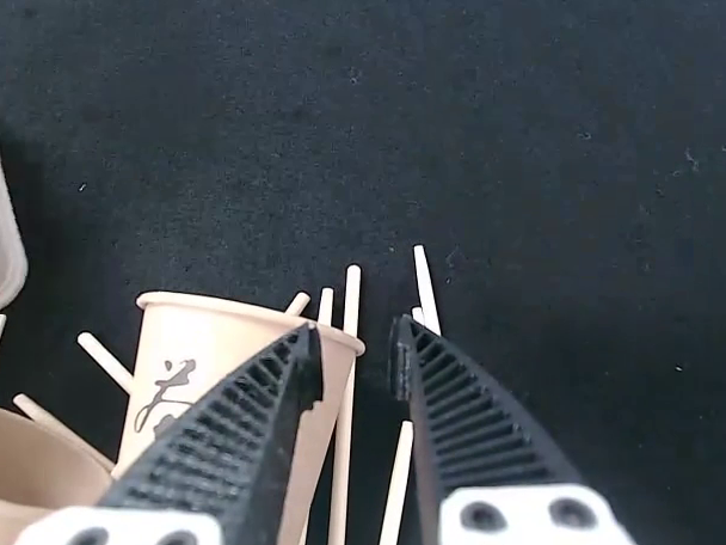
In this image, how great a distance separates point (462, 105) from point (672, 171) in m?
0.10

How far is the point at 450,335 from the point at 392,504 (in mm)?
67

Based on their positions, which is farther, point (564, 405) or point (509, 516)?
point (564, 405)

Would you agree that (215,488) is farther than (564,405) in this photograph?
No

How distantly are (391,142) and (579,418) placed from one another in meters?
0.15

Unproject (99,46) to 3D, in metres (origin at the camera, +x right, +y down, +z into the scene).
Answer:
(-0.148, -0.127, 0.305)

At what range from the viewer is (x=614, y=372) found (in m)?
0.21

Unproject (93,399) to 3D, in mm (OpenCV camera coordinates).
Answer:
(-109, 51, 220)

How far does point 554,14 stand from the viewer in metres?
0.28

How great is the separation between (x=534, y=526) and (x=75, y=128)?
0.949 ft

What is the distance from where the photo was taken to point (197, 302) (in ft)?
0.53

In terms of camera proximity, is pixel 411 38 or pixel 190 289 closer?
pixel 190 289

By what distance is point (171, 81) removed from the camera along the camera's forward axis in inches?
11.38

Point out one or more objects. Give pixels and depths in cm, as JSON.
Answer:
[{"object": "cup", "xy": [191, 373], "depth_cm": 15.5}]

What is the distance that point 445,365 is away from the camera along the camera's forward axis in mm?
118

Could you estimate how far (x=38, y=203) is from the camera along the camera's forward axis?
26.4 cm

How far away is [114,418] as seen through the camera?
216mm

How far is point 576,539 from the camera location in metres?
0.07
